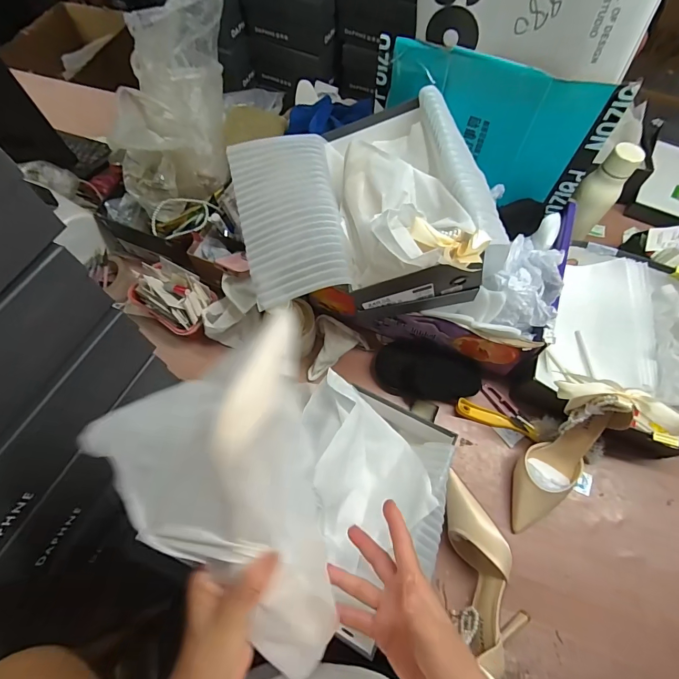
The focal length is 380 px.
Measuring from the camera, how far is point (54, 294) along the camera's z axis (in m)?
0.365

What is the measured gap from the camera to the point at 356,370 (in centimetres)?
70.4

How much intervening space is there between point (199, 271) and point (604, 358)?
72.5cm

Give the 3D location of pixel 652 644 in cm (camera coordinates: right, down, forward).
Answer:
(43.0, 41.9, 52.6)

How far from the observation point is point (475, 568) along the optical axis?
0.552 m

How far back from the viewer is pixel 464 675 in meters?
0.295

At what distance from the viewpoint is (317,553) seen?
0.393m

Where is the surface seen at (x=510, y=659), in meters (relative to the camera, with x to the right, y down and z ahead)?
(0.227, 0.426, 0.509)

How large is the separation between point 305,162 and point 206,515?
19.92 inches

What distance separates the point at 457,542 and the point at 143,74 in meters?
0.897

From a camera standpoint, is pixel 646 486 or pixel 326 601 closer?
pixel 326 601

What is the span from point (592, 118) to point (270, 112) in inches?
24.36

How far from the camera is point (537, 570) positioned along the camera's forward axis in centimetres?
55.8

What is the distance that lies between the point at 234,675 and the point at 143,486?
0.168 m

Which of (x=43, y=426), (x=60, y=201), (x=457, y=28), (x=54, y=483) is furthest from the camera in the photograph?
(x=60, y=201)

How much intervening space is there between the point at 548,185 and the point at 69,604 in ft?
5.720

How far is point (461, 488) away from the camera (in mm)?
550

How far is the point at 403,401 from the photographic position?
673 millimetres

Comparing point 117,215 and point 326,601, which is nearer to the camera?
point 326,601

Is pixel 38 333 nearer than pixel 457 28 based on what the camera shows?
Yes

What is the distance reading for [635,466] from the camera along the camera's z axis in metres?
0.607

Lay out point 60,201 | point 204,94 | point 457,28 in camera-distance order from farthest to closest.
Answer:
point 60,201, point 204,94, point 457,28

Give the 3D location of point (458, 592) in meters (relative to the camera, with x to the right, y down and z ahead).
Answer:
(0.170, 0.363, 0.550)
